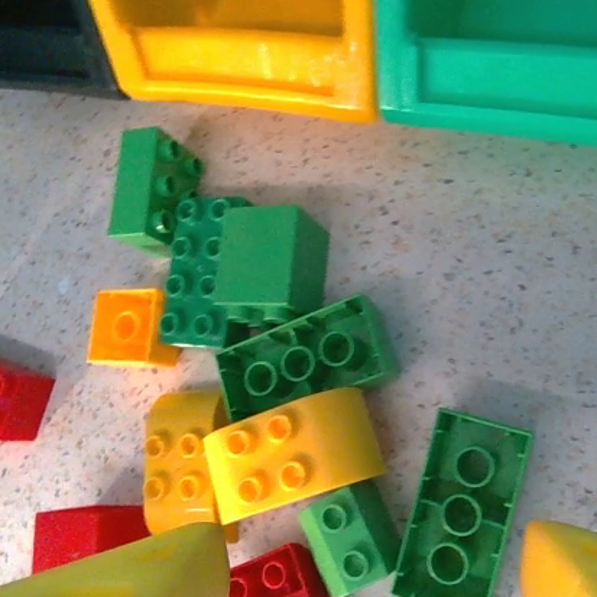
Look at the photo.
For the yellow curved brick near (312, 444) and the square yellow brick near (126, 314), the object farther from the fingertips of the gripper is the square yellow brick.
Direction to move the gripper sideways, toward the yellow bin near (281, 49): left.
Sliding the yellow bin near (281, 49) over to the square yellow brick near (126, 314) would move it in the image in this vertical direction: down.
Carrying the green brick near (349, 526) to the square yellow brick near (126, 314) means a horizontal move to the left in the frame.
The way the yellow bin near (281, 49) must go, vertically in the frame, to land at the green brick near (349, 526) is down.
